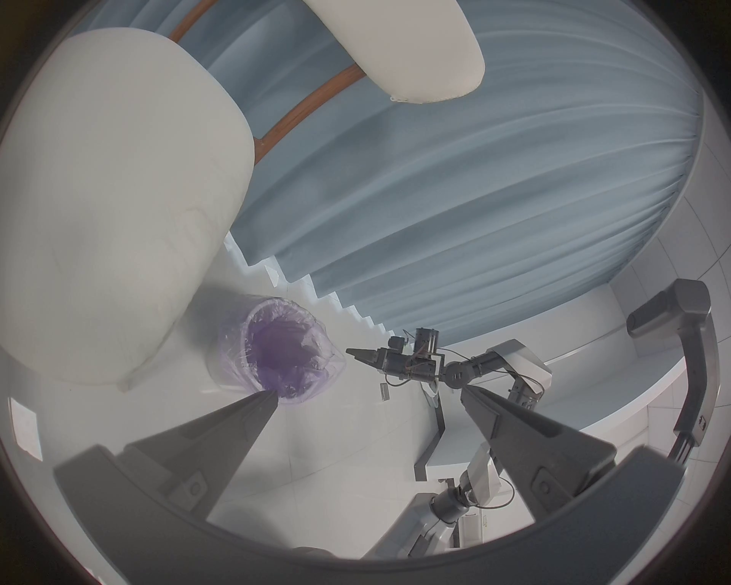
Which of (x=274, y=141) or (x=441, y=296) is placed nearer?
(x=274, y=141)

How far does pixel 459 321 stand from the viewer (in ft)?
5.236

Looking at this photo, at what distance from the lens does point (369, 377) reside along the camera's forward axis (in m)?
1.129

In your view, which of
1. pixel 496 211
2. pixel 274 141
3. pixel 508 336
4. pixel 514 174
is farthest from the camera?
pixel 508 336

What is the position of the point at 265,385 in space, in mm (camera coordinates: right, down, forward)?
(-186, 172, 322)

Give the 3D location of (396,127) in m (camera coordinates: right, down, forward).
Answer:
(0.071, -0.382, 0.366)

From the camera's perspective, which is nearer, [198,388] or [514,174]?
[198,388]

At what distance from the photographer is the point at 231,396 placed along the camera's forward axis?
0.442 m

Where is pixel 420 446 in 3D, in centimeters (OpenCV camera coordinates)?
(48.8, 135.9, 142.8)

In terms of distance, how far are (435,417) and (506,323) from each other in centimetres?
141.8

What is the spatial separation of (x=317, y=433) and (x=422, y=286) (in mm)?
860

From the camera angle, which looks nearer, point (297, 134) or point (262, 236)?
point (297, 134)

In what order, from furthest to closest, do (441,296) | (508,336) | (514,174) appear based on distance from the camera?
(508,336) > (441,296) > (514,174)

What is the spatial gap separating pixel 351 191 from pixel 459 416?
2602 millimetres

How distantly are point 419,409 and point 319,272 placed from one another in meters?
1.625

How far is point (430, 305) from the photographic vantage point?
1.248 metres

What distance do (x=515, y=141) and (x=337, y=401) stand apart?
3.844ft

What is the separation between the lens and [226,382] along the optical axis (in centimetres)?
44.4

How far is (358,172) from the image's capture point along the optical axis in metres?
0.425

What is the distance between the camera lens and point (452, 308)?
1333 millimetres

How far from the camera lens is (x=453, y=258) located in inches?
33.49

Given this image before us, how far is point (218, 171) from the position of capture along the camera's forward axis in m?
0.141

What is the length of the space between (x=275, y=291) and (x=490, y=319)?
190.0 centimetres
